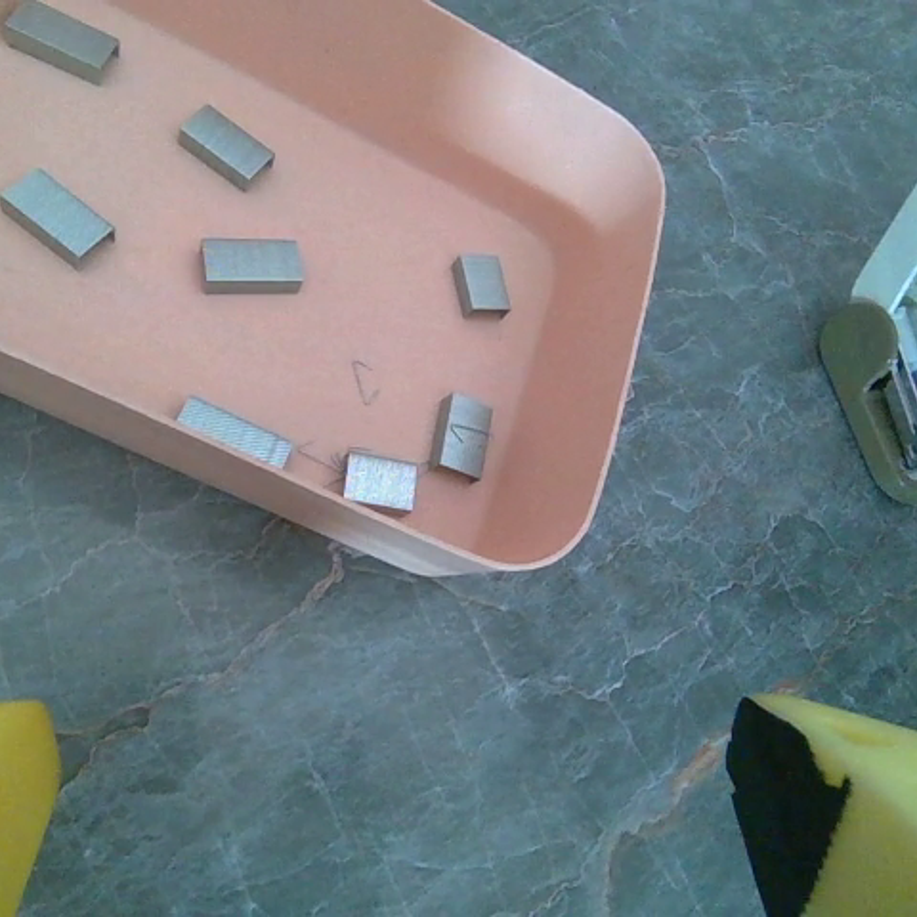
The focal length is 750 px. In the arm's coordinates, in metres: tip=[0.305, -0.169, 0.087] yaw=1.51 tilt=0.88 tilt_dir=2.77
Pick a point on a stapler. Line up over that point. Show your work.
Stapler: pixel (879, 344)
Where the gripper would land: (269, 745)
Error right in the picture ≈ 0.183 m
Error up in the picture ≈ 0.117 m
Picture right, in the arm's axes = (cos(yaw), sin(yaw)) = (cos(1.51), sin(1.51)) = (0.061, 0.998)
Picture up, in the arm's axes = (-sin(yaw), cos(yaw)) = (-0.998, 0.061)
Move = error right × picture right + error up × picture up = 0.183 × (0.061, 0.998) + 0.117 × (-0.998, 0.061) = (-0.106, 0.190) m
Goal = tip + move = (0.305, -0.169) + (-0.106, 0.190) = (0.199, 0.021) m
Length of the move = √((-0.106)² + 0.190²) = 0.218 m
Lined up already (within 0.02 m)? 0.218 ≥ 0.02, so no
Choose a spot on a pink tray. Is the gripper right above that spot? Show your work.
Pink tray: pixel (425, 144)
Where the gripper would land: (269, 745)
Error right in the picture ≈ 0.034 m
Error up in the picture ≈ 0.162 m
Picture right, in the arm's axes = (cos(yaw), sin(yaw)) = (cos(1.51), sin(1.51)) = (0.061, 0.998)
Picture up, in the arm's axes = (-sin(yaw), cos(yaw)) = (-0.998, 0.061)
Move = error right × picture right + error up × picture up = 0.034 × (0.061, 0.998) + 0.162 × (-0.998, 0.061) = (-0.160, 0.044) m
Goal = tip + move = (0.305, -0.169) + (-0.160, 0.044) = (0.145, -0.125) m
Length of the move = √((-0.160)² + 0.044²) = 0.166 m
Lined up (within 0.02 m)? 0.166 ≥ 0.02, so no
